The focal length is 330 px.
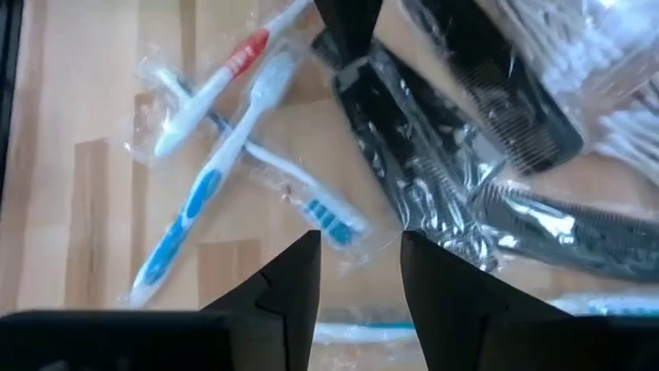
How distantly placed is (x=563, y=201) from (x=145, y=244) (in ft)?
0.726

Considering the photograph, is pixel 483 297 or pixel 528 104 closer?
pixel 483 297

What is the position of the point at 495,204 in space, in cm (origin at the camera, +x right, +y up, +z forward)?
(8.0, -0.8, 16.0)

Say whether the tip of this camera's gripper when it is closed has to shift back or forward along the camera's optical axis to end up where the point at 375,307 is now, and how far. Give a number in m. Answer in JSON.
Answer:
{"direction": "forward", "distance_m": 0.053}

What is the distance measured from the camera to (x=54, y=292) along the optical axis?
0.652 feet

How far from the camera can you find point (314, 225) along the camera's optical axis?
6.90 inches

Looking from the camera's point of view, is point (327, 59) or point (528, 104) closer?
point (528, 104)

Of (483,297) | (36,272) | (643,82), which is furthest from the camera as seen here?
(36,272)

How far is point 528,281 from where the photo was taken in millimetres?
152

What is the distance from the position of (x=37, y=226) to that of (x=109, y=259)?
0.060m

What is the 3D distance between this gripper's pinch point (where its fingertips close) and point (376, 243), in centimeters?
6.1

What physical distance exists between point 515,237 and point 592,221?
34mm

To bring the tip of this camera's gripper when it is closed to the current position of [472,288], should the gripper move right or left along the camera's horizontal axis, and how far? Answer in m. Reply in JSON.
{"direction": "right", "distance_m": 0.018}

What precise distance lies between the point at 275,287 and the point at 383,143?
124 millimetres

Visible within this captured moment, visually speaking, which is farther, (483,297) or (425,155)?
(425,155)

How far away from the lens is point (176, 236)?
0.182 metres

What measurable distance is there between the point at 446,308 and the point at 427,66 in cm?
14.4

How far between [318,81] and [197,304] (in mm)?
141

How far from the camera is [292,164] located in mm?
184

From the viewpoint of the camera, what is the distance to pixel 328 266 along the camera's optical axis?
0.170m

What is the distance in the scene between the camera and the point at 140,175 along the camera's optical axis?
203 mm

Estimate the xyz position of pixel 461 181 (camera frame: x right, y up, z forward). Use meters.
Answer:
(0.066, 0.002, 0.165)

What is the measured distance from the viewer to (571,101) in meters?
0.160

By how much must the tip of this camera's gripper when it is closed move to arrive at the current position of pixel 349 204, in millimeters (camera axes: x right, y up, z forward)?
(0, 9, 65)

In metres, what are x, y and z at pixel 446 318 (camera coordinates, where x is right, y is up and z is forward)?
(0.026, -0.029, 0.073)

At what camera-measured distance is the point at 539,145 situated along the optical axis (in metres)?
0.160

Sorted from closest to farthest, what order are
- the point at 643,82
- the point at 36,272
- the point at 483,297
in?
the point at 483,297 → the point at 643,82 → the point at 36,272
